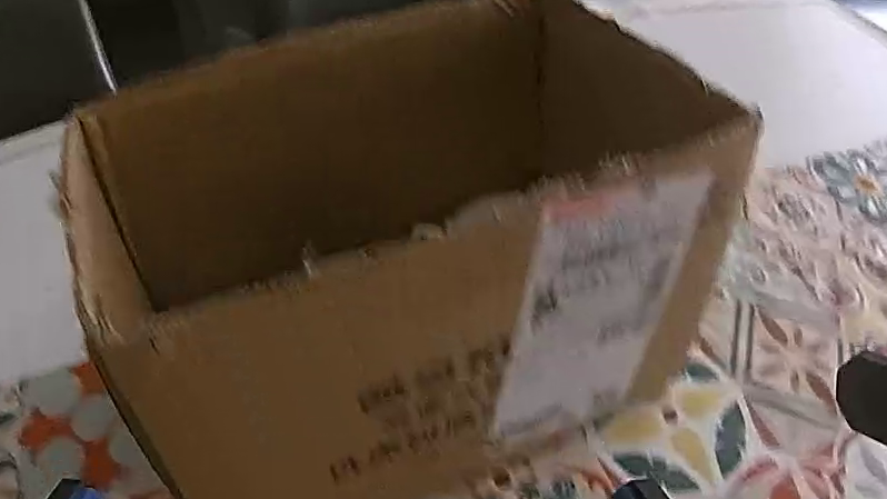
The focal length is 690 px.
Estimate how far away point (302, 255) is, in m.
0.359
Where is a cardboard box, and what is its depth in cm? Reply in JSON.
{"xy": [367, 256], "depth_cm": 17.9}
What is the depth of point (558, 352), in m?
0.246
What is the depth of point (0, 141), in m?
0.595
